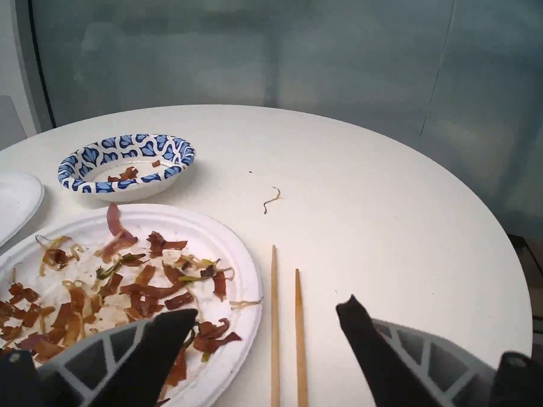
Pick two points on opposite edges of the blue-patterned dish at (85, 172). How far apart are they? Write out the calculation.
True span ~ 17.0 cm
Edges: (57, 175), (193, 161)
Apparent span = sqrt((193 - 57)**2 + (175 - 161)**2) = 137 px
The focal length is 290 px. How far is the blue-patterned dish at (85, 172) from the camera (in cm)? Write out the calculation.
Distance from the camera = focal length * true span / apparent span = 290 * 17.0 / 137 = 36.0 cm
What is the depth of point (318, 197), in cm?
38.9
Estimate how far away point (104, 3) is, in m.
0.774
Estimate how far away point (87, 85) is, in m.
0.968
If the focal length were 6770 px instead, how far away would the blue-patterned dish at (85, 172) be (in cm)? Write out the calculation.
Distance from the camera = focal length * true span / apparent span = 6770 * 17.0 / 137 = 840.1 cm
